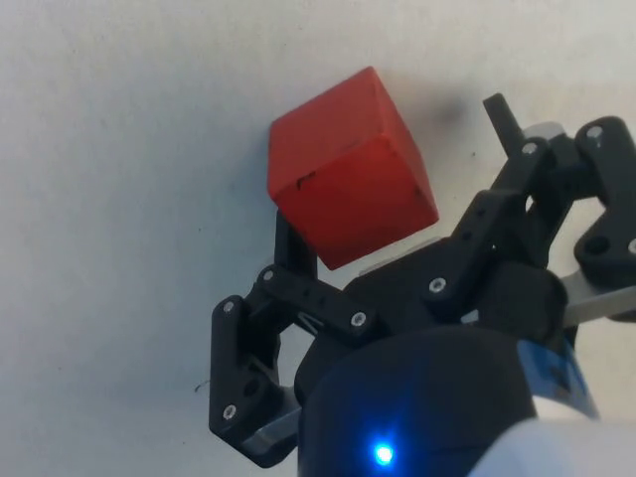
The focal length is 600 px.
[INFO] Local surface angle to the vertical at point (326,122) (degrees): 2
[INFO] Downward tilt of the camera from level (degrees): 49
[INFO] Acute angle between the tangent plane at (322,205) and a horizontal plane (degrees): 4
